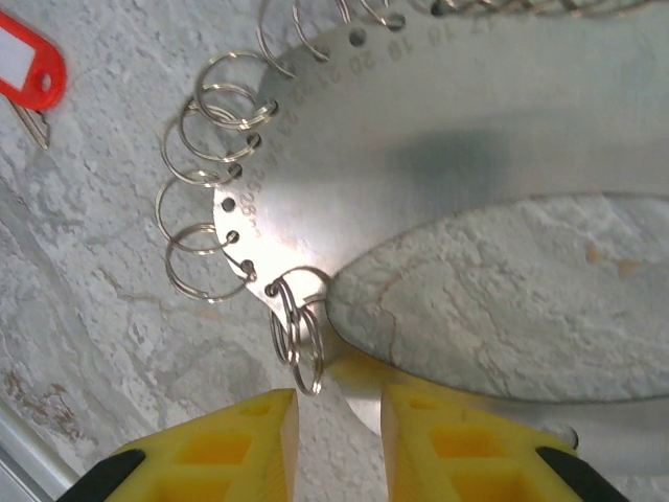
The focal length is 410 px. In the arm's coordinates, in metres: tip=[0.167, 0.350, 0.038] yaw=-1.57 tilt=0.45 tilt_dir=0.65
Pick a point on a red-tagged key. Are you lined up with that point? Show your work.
Red-tagged key: pixel (31, 63)
Where the gripper would land: (362, 371)
Gap right in the picture ~ -0.102 m
Gap up in the picture ~ 0.092 m
Picture right, in the arm's axes = (cos(yaw), sin(yaw)) = (cos(-1.57), sin(-1.57)) = (0.001, -1.000)
Picture up, in the arm's axes = (-sin(yaw), cos(yaw)) = (1.000, 0.001)
Move = gap right * picture right + gap up * picture up = -0.102 * (0.001, -1.000) + 0.092 * (1.000, 0.001) = (0.092, 0.102) m
Goal = tip + move = (0.167, 0.350) + (0.092, 0.102) = (0.259, 0.452) m
Distance to move = sqrt(0.092**2 + 0.102**2) = 0.137 m
Lined up (within 0.02 m)? 0.137 >= 0.02, so no
